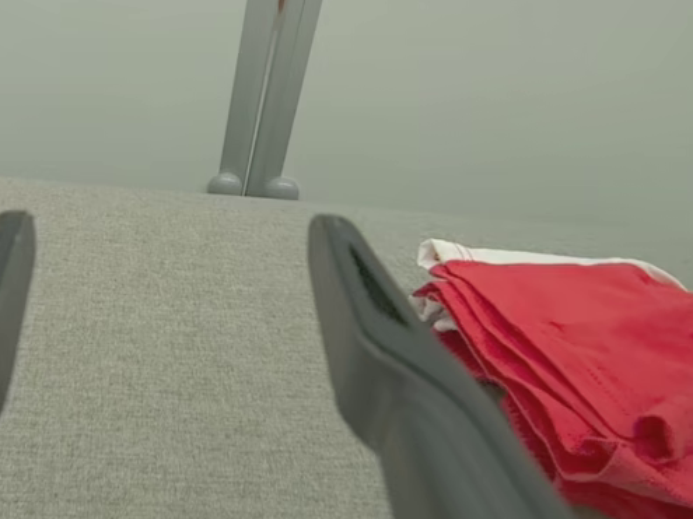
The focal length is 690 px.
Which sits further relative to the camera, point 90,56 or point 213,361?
point 90,56

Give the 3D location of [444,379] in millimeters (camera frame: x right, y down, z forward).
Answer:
(10, 13, 82)

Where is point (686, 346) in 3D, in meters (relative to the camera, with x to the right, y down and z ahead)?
(0.138, 0.035, 0.336)

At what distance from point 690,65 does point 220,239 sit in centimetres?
65.3

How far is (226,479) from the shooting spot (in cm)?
25.7

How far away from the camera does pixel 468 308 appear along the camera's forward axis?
0.331 meters

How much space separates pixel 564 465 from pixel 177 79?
559 mm

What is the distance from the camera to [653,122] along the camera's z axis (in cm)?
87.2

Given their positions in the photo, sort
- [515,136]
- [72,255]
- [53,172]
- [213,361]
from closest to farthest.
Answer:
1. [213,361]
2. [72,255]
3. [53,172]
4. [515,136]

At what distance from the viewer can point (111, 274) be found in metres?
0.341

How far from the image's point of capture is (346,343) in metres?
0.091

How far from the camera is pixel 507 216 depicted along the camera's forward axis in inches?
35.27

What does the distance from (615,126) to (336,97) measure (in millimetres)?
321

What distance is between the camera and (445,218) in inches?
20.49

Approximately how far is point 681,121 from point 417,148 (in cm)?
29.8

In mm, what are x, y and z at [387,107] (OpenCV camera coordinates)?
(43, -169, 779)

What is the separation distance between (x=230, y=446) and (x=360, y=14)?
1.817 ft

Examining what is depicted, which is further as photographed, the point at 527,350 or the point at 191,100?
the point at 191,100

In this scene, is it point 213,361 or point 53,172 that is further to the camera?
point 53,172

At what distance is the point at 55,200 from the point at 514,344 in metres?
0.266

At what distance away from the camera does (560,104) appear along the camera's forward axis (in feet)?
2.722

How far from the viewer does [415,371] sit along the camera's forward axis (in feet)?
0.272

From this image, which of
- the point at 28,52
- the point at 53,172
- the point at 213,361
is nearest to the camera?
the point at 213,361
